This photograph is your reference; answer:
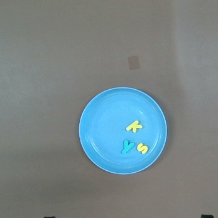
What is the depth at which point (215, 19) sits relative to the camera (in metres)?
0.533

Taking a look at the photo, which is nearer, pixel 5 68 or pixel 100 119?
pixel 100 119

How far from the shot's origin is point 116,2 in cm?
56.5

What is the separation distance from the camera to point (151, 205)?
0.564m

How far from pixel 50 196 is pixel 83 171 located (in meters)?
0.104

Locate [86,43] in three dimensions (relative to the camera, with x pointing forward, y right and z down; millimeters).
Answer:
(578, -47, -147)

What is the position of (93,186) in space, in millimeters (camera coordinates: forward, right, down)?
(585, -37, 188)

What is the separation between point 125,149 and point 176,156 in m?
0.123

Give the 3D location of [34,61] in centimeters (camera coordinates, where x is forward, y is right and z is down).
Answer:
(59.7, -16.7, -10.8)

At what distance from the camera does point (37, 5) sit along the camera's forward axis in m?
0.593

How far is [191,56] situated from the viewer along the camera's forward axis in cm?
54.3

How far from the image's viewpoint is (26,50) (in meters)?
0.599

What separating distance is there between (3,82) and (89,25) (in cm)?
24.0

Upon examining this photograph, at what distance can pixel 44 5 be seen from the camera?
590 millimetres

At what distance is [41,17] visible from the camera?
59.2 cm

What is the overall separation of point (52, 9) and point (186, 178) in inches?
19.55

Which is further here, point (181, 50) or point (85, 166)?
point (85, 166)

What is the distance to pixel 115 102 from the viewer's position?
56.4 cm

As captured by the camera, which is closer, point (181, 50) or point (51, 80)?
point (181, 50)

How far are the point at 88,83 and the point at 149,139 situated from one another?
0.629 ft

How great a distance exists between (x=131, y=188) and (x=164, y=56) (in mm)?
318
